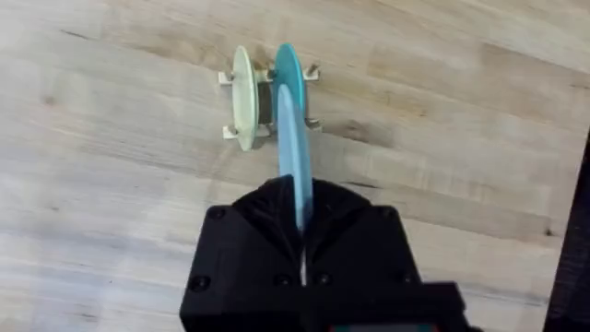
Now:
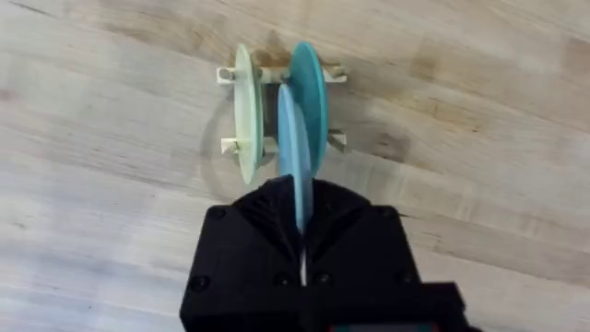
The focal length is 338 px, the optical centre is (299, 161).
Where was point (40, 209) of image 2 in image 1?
[72, 194]
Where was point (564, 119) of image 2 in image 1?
[489, 104]
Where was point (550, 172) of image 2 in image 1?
[486, 146]
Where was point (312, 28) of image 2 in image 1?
[289, 42]
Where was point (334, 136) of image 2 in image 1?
[311, 122]
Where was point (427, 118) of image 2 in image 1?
[383, 107]
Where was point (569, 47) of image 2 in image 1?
[483, 50]
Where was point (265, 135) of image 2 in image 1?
[259, 123]
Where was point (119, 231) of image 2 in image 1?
[138, 211]
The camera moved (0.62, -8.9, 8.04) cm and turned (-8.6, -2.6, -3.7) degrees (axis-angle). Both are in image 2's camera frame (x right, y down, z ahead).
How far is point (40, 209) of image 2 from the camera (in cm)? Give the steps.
Match in image 1: (72, 194)
Lens distortion: small
Corrected for the turn = (72, 194) rotated by (8.6, 2.6, 3.7) degrees = (94, 129)
Disparity in y = 129 − 209 = -80 px
Pixels from centre = 129 − 161 = -32 px
Depth = (focal length × move down − pixels from centre × move ahead) / disparity = (338 × (-8.9) − (-32) × 8.04) / (-80) = (-3008.2 − (-257.28)) / (-80) = -2750.92 / (-80) = 34.4 cm
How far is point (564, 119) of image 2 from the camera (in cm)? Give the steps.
Match in image 1: (489, 104)
Lens distortion: small
Corrected for the turn = (489, 104) rotated by (8.6, 2.6, 3.7) degrees = (522, 62)
Disparity in y = 62 − 119 = -57 px
Pixels from centre = 62 − 161 = -99 px
Depth = (focal length × move down − pixels from centre × move ahead) / disparity = (338 × (-8.9) − (-99) × 8.04) / (-57) = (-3008.2 − (-795.96)) / (-57) = -2212.24 / (-57) = 38.8 cm
